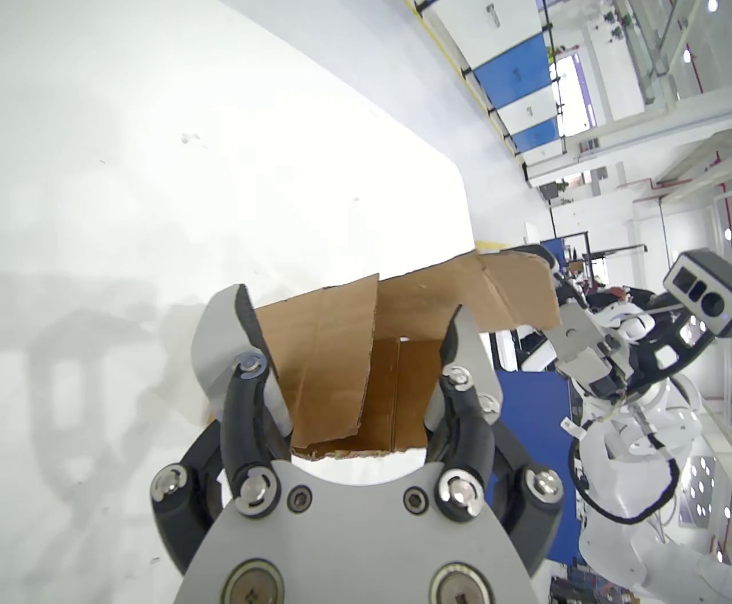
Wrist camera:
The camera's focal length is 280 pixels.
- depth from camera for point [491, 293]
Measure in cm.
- 13.1 centimetres
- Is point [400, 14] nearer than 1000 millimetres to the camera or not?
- no
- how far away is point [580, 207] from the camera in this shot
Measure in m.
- 5.630 metres
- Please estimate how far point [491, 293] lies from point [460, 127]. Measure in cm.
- 383.2 centimetres
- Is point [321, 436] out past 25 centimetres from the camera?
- no
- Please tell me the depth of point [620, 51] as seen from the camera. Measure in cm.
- 395.0 centimetres
